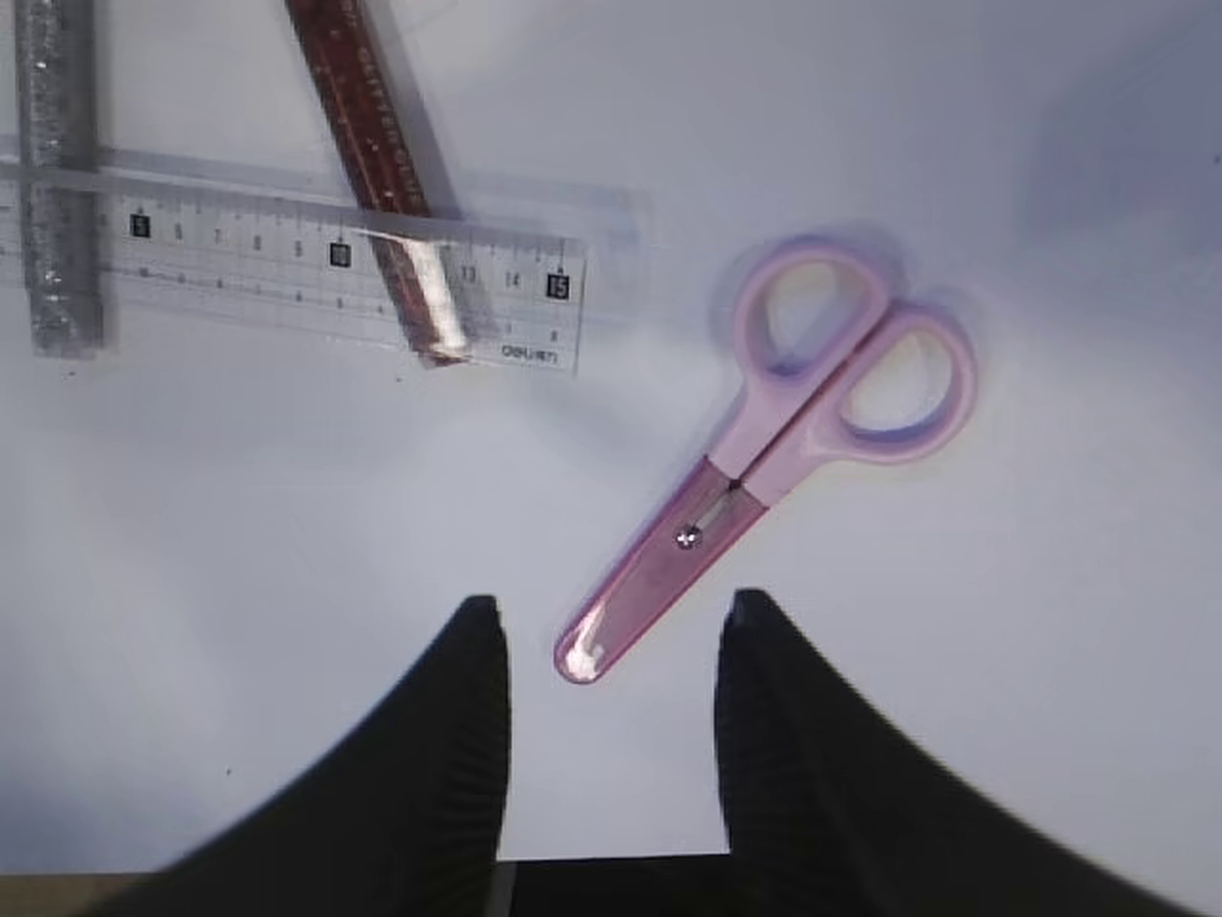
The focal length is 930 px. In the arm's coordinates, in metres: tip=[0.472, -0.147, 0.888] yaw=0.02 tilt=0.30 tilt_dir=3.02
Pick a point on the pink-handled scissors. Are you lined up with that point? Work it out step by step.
Pink-handled scissors: pixel (783, 449)
Spot straight below the gripper: (723, 381)
Offset right in the picture ≈ 0.015 m
Offset up in the picture ≈ -0.012 m
Picture right, in the arm's axes = (cos(yaw), sin(yaw)) = (cos(0.02), sin(0.02)) = (1.000, 0.020)
Picture up, in the arm's axes = (-sin(yaw), cos(yaw)) = (-0.020, 1.000)
Move = offset right × picture right + offset up × picture up = 0.015 × (1.000, 0.020) + (-0.012) × (-0.020, 1.000) = (0.015, -0.012) m
Goal = tip + move = (0.472, -0.147) + (0.015, -0.012) = (0.487, -0.159) m
Distance to move = √(0.015² + (-0.012)²) = 0.019 m
Lined up (within 0.02 m)? 0.019 < 0.02, so yes
